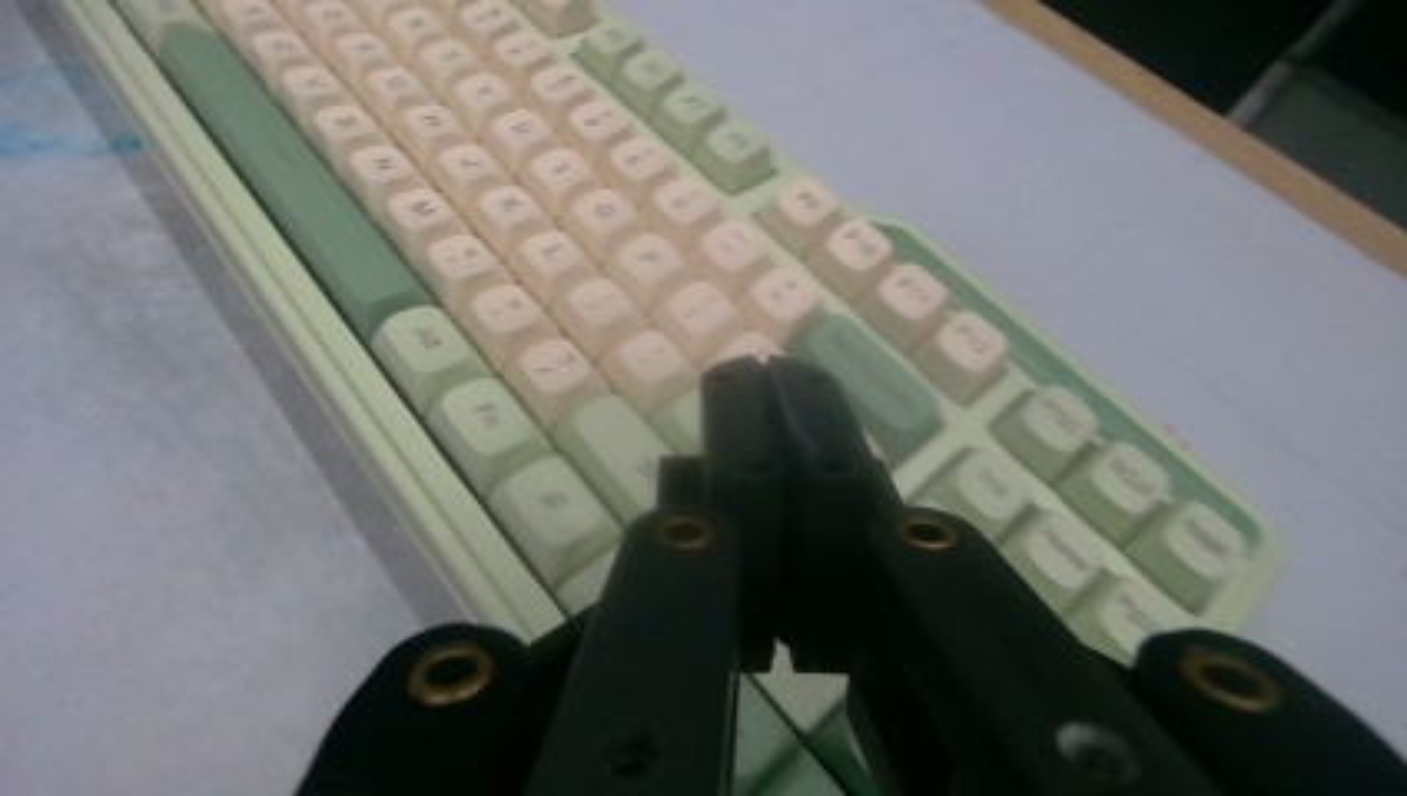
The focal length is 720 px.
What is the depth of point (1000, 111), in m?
0.321
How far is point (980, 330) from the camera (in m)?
0.175
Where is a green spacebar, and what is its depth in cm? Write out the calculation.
Position in the image: (353, 263)
Opposite edges: (260, 195), (313, 155)
Apparent size = √((313 - 260)² + (195 - 155)²) = 66 px
True size ≈ 1.6 cm
Distance = focal length × true size / apparent size = 720 × 1.6 / 66 = 17.5 cm
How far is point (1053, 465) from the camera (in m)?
0.163
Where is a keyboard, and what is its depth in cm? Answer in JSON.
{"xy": [516, 230], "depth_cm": 17.7}
